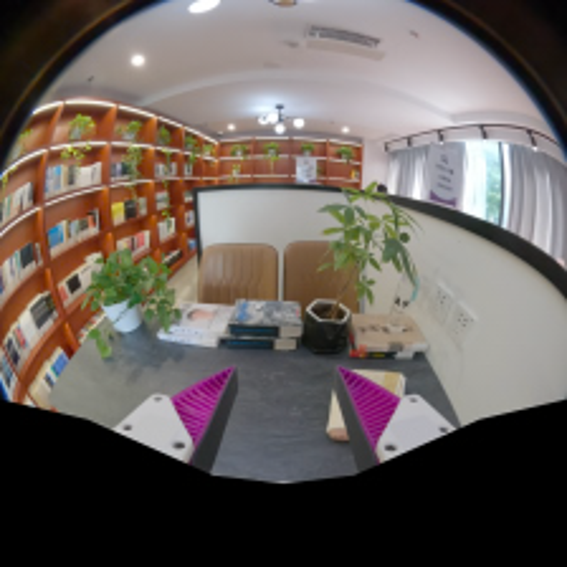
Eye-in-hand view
From the camera, how far is pixel (429, 386)?
[A] 0.9 m
[B] 1.9 m
[C] 0.5 m
[D] 0.2 m
[C]
Ranking pixel (380, 211) and pixel (158, 353) by distance from the camera, which comes out farther?
[A] pixel (158, 353)
[B] pixel (380, 211)
[B]
In three-dimensional space, how far apart are pixel (259, 180) and pixel (218, 221)?
[A] 1.7 m
[B] 3.5 m
[B]
How much farther from the viewer is pixel (259, 180) than pixel (380, 137)?
[A] 2.0 m
[B] 1.1 m
[C] 3.8 m
[B]
I want to know how far pixel (221, 180) is from the camera.
[A] 4.6 m
[B] 9.6 m
[C] 42.4 m
[D] 20.2 m
[A]
What's the camera's distance to pixel (218, 221)?
[A] 9.9 m
[B] 5.4 m
[C] 2.9 m
[D] 1.6 m
[D]
what's the real distance pixel (158, 353) to pixel (221, 180)
[A] 2.3 m
[B] 4.8 m
[B]
Report the point-to-point distance between pixel (380, 211) and pixel (429, 386).
[A] 0.9 m
[B] 1.5 m
[A]
